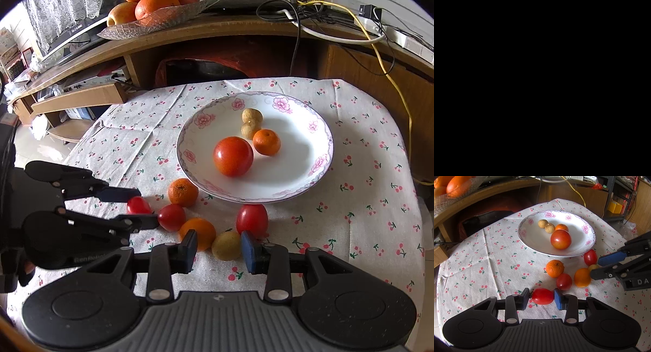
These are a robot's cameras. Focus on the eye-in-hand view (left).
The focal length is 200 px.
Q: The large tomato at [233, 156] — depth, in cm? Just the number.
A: 20.2
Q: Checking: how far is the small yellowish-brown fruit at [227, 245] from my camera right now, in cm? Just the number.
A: 17.1
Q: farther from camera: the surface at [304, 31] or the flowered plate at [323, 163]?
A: surface at [304, 31]
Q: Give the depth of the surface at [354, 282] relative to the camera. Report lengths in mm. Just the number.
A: 55
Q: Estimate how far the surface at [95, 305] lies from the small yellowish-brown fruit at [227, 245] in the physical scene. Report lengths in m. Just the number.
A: 0.135
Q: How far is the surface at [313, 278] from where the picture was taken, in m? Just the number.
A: 0.069
